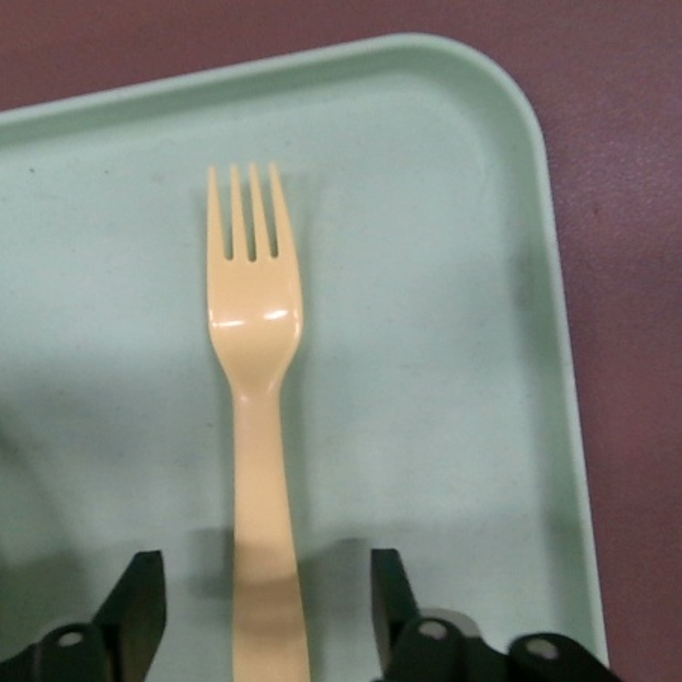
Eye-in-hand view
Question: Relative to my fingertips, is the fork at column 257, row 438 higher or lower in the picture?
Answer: higher

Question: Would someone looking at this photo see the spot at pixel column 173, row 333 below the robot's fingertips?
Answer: no

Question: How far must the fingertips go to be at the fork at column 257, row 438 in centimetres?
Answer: approx. 4.1 cm

